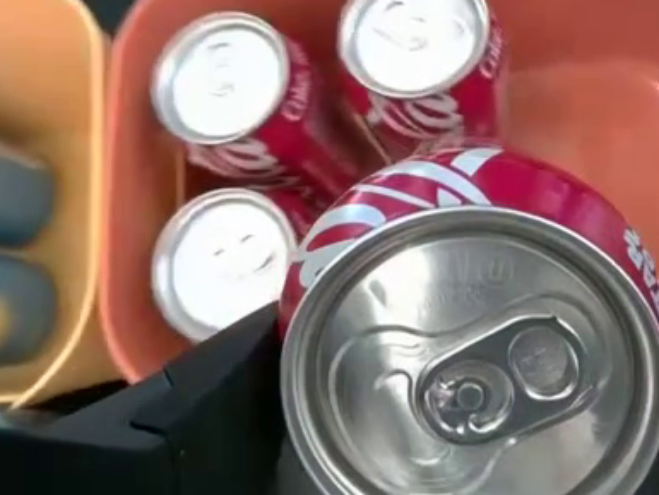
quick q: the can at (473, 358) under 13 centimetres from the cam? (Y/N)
Y
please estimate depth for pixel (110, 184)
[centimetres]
22.6 centimetres
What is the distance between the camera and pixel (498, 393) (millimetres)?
80 millimetres
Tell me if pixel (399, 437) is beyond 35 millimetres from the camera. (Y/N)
Y
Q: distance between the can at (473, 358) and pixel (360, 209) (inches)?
1.2 inches
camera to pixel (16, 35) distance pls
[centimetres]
28.7 centimetres
